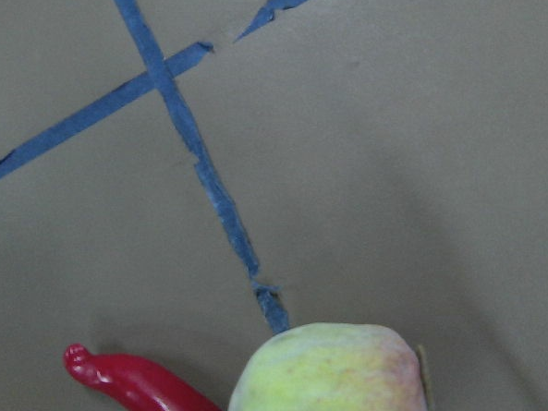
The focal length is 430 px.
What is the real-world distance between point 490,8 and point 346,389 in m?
0.164

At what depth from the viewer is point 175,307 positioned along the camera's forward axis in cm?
19.3

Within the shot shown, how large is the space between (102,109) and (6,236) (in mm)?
79

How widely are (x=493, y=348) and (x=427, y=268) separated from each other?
0.040 meters

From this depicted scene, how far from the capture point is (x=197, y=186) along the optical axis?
196 millimetres

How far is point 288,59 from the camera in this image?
192 mm

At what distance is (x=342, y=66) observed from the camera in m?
0.188

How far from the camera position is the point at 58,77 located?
0.694 feet

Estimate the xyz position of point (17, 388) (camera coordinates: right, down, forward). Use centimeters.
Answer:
(-12.3, 8.7, 20.3)

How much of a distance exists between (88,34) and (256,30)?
85mm

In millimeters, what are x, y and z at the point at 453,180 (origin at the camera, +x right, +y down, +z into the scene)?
(74, -10, 177)

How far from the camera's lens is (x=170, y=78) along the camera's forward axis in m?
0.201

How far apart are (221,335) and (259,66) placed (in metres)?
0.122

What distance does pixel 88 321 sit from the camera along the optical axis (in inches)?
7.87

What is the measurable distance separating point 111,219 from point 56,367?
0.074m

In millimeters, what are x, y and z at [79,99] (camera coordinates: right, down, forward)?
(-95, -52, 209)

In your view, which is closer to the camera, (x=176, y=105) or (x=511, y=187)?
(x=511, y=187)

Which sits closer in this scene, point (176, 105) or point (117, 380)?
point (117, 380)

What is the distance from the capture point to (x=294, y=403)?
0.380ft

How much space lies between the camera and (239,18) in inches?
7.78

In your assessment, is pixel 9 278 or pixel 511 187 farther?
pixel 9 278
